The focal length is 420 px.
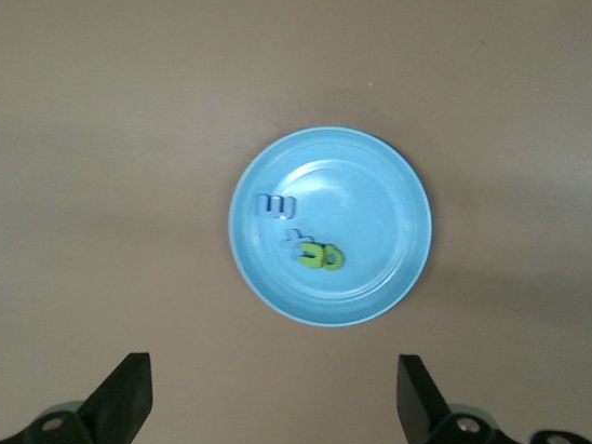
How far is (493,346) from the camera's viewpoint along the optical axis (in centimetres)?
42.5

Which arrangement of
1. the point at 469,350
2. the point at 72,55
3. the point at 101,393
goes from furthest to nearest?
the point at 72,55
the point at 469,350
the point at 101,393

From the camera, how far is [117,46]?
450mm

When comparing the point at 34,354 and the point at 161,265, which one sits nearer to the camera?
the point at 161,265

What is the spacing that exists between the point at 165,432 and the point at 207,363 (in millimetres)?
110

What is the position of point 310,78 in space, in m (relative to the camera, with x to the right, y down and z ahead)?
(0.015, -0.145, 0.420)

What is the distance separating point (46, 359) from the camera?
52.0cm

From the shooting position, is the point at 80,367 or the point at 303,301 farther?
the point at 80,367

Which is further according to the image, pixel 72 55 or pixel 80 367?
pixel 80 367

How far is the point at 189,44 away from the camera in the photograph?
436mm

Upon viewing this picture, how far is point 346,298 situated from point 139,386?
0.31 metres

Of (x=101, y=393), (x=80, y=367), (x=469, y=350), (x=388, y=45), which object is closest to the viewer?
(x=101, y=393)

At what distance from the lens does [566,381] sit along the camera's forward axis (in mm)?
417

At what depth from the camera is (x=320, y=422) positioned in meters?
0.47

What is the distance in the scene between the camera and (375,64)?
1.337 feet

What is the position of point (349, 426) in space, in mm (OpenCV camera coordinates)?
(59, 227, 463)

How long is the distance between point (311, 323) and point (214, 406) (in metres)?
0.17

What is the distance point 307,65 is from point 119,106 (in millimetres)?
211

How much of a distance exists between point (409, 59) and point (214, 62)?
198 millimetres

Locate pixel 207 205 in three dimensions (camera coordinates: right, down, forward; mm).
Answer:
(-96, -18, 457)

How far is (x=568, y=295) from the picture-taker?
406 millimetres

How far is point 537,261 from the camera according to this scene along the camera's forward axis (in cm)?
40.6

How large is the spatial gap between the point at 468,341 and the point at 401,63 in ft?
0.95
